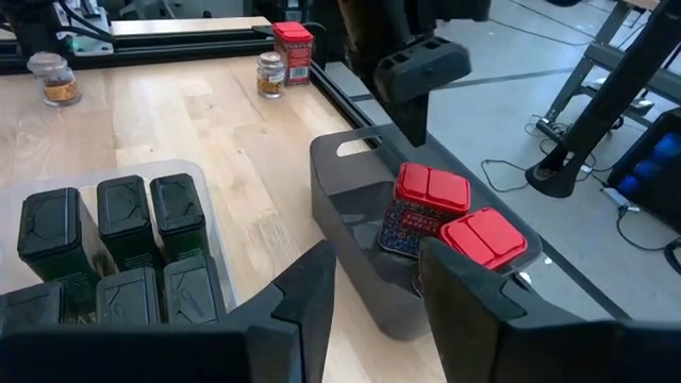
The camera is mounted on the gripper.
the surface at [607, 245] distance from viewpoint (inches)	66
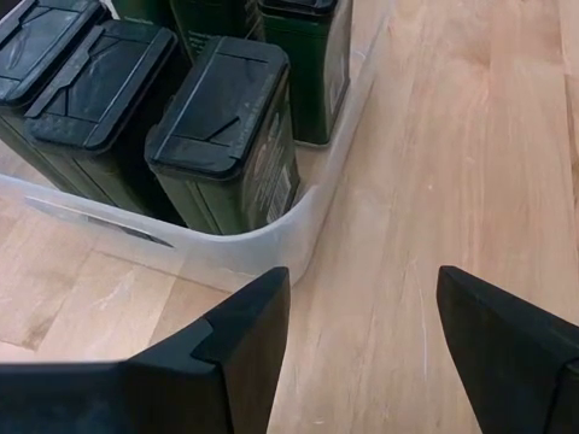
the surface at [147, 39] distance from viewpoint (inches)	6
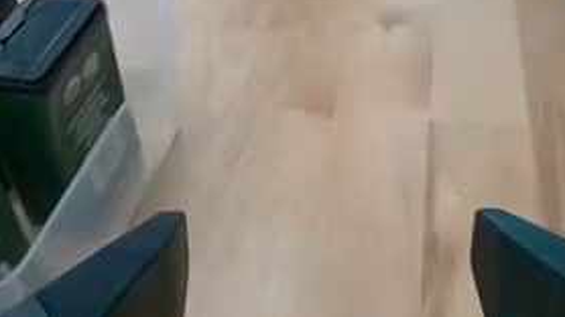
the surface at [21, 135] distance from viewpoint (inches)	9
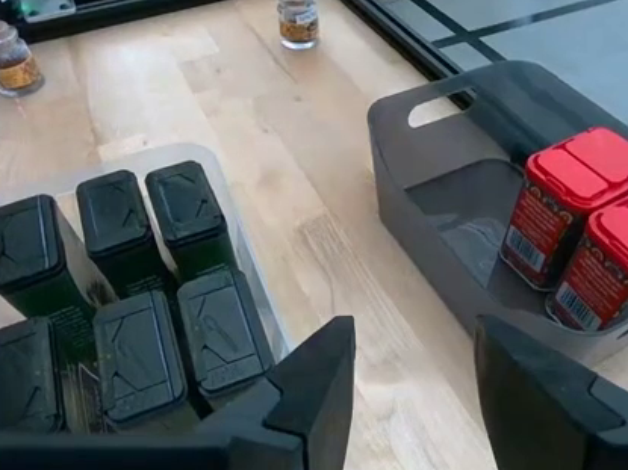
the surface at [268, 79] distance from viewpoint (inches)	19
